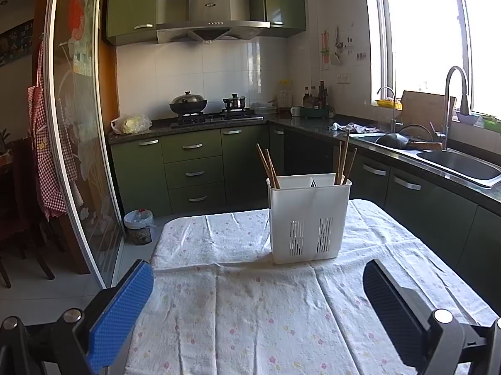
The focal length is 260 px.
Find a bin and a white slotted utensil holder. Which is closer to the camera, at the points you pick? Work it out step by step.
Bin: at (138, 225), depth ≈ 172.6 cm
White slotted utensil holder: at (308, 220), depth ≈ 43.7 cm
Comparison: 43.7 < 172.6
Closer to the camera: white slotted utensil holder
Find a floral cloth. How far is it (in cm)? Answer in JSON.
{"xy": [260, 335], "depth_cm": 32.3}
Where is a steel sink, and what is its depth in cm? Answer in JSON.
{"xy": [463, 165], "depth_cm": 89.9}
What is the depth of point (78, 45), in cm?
101.6
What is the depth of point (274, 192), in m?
0.41
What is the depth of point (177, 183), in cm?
196.5
